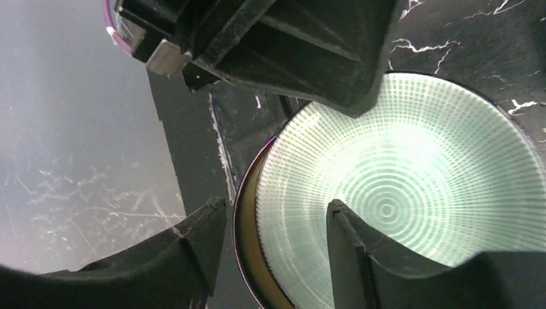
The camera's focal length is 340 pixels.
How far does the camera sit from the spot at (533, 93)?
about 19.2 centimeters

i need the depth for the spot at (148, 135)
about 33.3 centimeters

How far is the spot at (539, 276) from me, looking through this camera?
about 3.2 centimeters

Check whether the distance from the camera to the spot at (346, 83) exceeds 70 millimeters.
yes

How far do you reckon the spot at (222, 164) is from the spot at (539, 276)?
about 26.6 centimeters

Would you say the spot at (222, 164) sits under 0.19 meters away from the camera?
no

